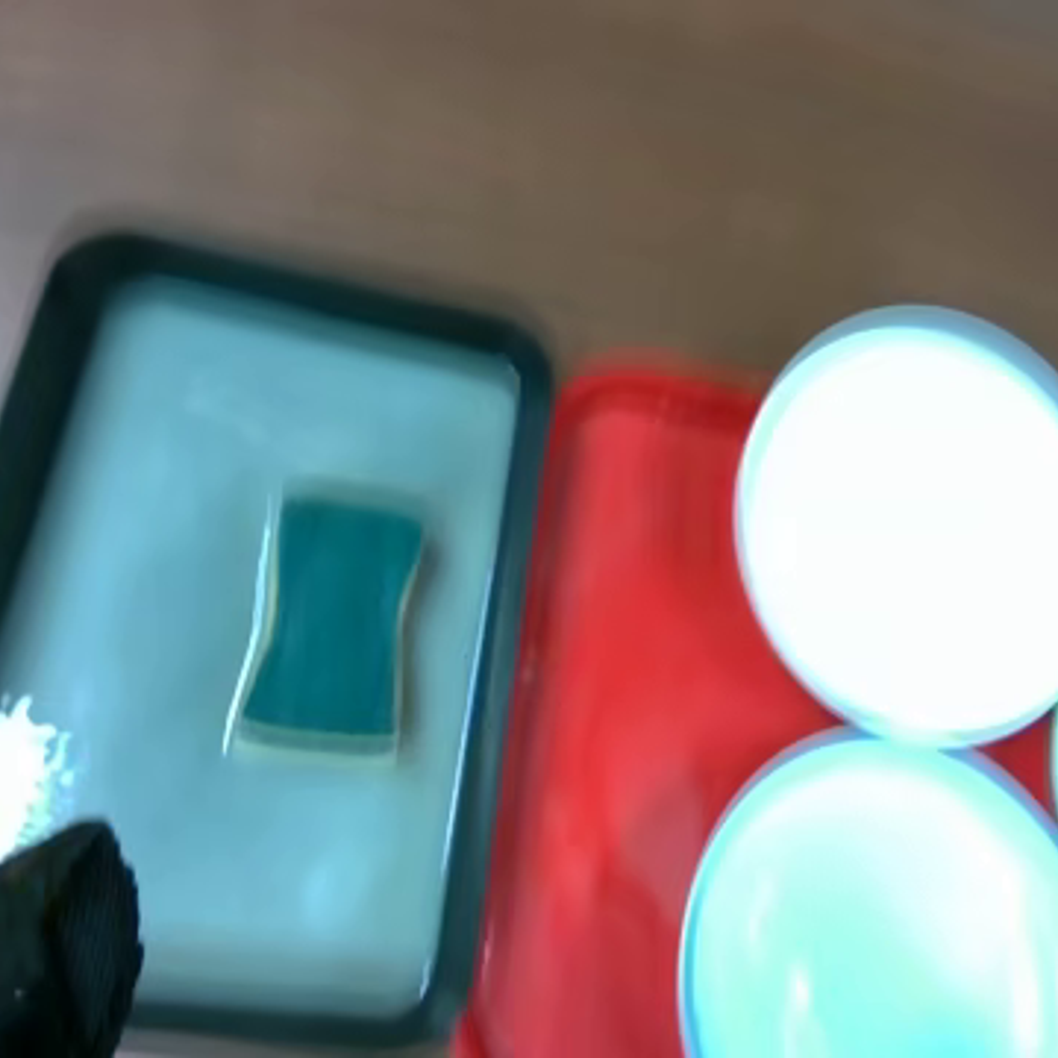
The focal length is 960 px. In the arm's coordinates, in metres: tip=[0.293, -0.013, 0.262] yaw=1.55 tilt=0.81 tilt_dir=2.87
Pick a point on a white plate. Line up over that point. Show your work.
White plate: at (924, 509)
Where the gripper would land: (414, 852)
Offset right in the picture ≈ 0.223 m
Offset up in the picture ≈ 0.153 m
Picture right, in the arm's axes = (cos(yaw), sin(yaw)) = (cos(1.55), sin(1.55)) = (0.021, 1.000)
Picture up, in the arm's axes = (-sin(yaw), cos(yaw)) = (-1.000, 0.021)
Move = offset right × picture right + offset up × picture up = 0.223 × (0.021, 1.000) + 0.153 × (-1.000, 0.021) = (-0.148, 0.226) m
New position = tip + move = (0.293, -0.013) + (-0.148, 0.226) = (0.145, 0.213) m
Length of the move = √((-0.148)² + 0.226²) = 0.270 m
Lined up already (within 0.02 m)? 0.270 ≥ 0.02, so no
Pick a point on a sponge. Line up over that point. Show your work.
Sponge: at (345, 545)
Where the gripper would land: (414, 852)
Offset right in the picture ≈ -0.033 m
Offset up in the picture ≈ 0.106 m
Picture right, in the arm's axes = (cos(yaw), sin(yaw)) = (cos(1.55), sin(1.55)) = (0.021, 1.000)
Picture up, in the arm's axes = (-sin(yaw), cos(yaw)) = (-1.000, 0.021)
Move = offset right × picture right + offset up × picture up = -0.033 × (0.021, 1.000) + 0.106 × (-1.000, 0.021) = (-0.107, -0.031) m
New position = tip + move = (0.293, -0.013) + (-0.107, -0.031) = (0.186, -0.044) m
Length of the move = √((-0.107)² + (-0.031)²) = 0.111 m
Lined up already (within 0.02 m)? 0.111 ≥ 0.02, so no
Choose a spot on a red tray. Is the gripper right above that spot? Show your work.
Red tray: at (662, 703)
Where the gripper would land: (414, 852)
Offset right in the picture ≈ 0.097 m
Offset up in the picture ≈ 0.059 m
Picture right, in the arm's axes = (cos(yaw), sin(yaw)) = (cos(1.55), sin(1.55)) = (0.021, 1.000)
Picture up, in the arm's axes = (-sin(yaw), cos(yaw)) = (-1.000, 0.021)
Move = offset right × picture right + offset up × picture up = 0.097 × (0.021, 1.000) + 0.059 × (-1.000, 0.021) = (-0.057, 0.098) m
New position = tip + move = (0.293, -0.013) + (-0.057, 0.098) = (0.236, 0.085) m
Length of the move = √((-0.057)² + 0.098²) = 0.113 m
Lined up (within 0.02 m)? 0.113 ≥ 0.02, so no
